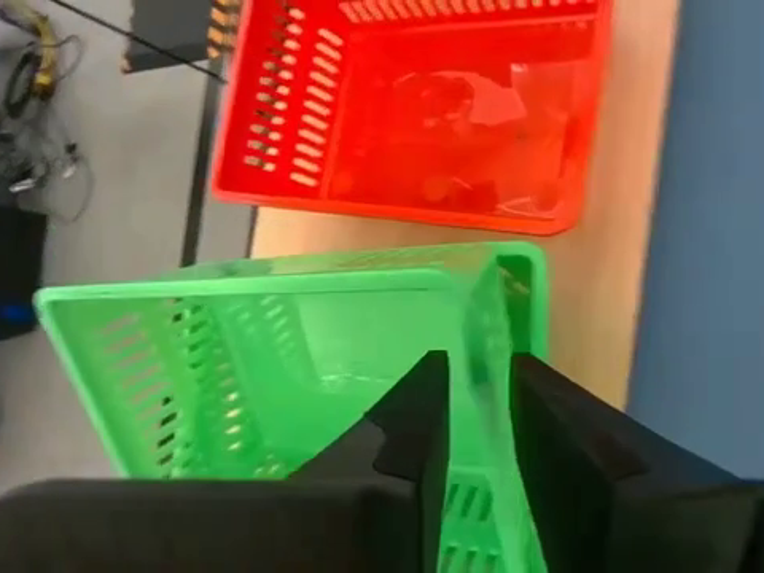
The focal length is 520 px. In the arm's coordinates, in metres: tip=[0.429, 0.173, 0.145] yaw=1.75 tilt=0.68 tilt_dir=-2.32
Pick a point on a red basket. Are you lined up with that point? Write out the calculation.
Red basket: pixel (420, 112)
Spot straight below the gripper: (595, 384)
Gap right in the picture: about -0.068 m
Gap up in the picture: about 0.133 m
Picture right, in the arm's axes = (cos(yaw), sin(yaw)) = (cos(1.75), sin(1.75)) = (-0.178, 0.984)
Picture up, in the arm's axes = (-sin(yaw), cos(yaw)) = (-0.984, -0.178)
Move = gap right * picture right + gap up * picture up = -0.068 * (-0.178, 0.984) + 0.133 * (-0.984, -0.178) = (-0.119, -0.091) m
New position = tip + move = (0.429, 0.173) + (-0.119, -0.091) = (0.310, 0.082) m
Length of the move = sqrt((-0.119)^2 + (-0.091)^2) = 0.150 m
Lined up (within 0.02 m)? 0.150 >= 0.02, so no
